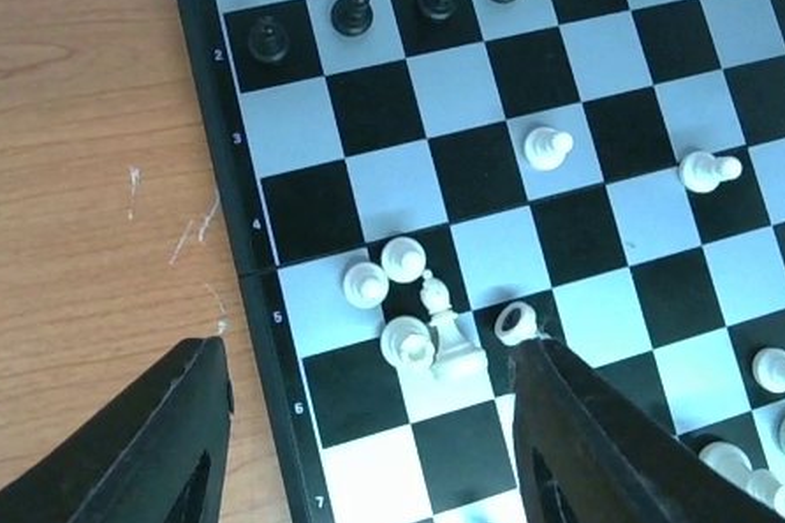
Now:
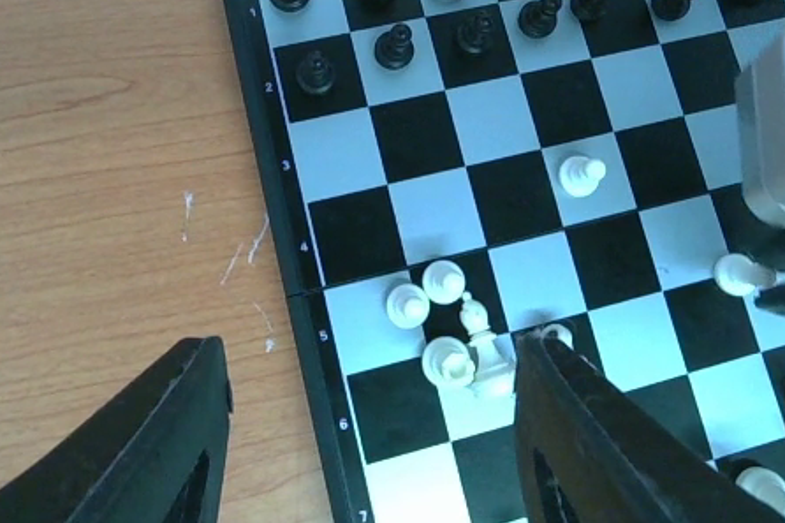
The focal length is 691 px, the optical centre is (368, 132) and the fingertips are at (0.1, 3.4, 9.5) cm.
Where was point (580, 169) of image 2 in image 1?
[546, 141]
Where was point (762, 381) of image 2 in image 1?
[727, 356]
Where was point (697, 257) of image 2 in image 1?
[664, 232]
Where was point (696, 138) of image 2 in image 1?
[665, 108]
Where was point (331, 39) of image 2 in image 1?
[285, 4]
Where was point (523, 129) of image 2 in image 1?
[488, 99]
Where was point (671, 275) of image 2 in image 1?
[637, 250]
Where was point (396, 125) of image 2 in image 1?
[354, 96]
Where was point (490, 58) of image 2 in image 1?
[453, 25]
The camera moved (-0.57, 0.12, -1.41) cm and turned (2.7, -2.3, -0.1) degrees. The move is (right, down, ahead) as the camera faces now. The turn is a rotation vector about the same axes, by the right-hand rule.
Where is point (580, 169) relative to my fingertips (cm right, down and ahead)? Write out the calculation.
In image 1: (546, 141)
Lens distortion: small
With the camera's turn undone = (546, 141) rotated by (-2.7, 2.3, 0.1) degrees = (576, 174)
Parallax in y = 174 - 169 = 5 px, too small to triangulate
Depth by eye ~ 26.3 cm
Right of the camera = (x - centre x) * depth / focal length = (580 - 368) * 26.3 / 691 = 8.1 cm
Down from the camera = (y - centre y) * depth / focal length = (169 - 132) * 26.3 / 691 = 1.4 cm
From the fingertips = (right, down, depth) - fingertips = (8.1, 1.4, 26.3) - (0.1, 3.4, 9.5) = (8.0, -2.0, 16.8) cm
Between the fingers? no
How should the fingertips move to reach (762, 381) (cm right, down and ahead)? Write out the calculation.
In image 1: (727, 356)
Lens distortion: small
With the camera's turn undone = (727, 356) rotated by (-2.7, 2.3, 0.1) degrees = (769, 399)
Parallax in y = 399 - 381 = 18 px
Pixels from centre = 399 - 132 = 267 px
Depth = (focal length * move down - pixels from centre * move ahead) / parallax = (691 * 0.12 - 267 * (-1.41)) / 18 = (82.92 - (-376.47)) / 18 = 459.39 / 18 = 25.5 cm
Right of the camera ~ 14.8 cm
Down from the camera ~ 9.3 cm
From the fingertips = (right, down, depth) - fingertips = (14.8, 9.3, 25.5) - (0.1, 3.4, 9.5) = (14.7, 5.9, 16.0) cm
Between the fingers? no
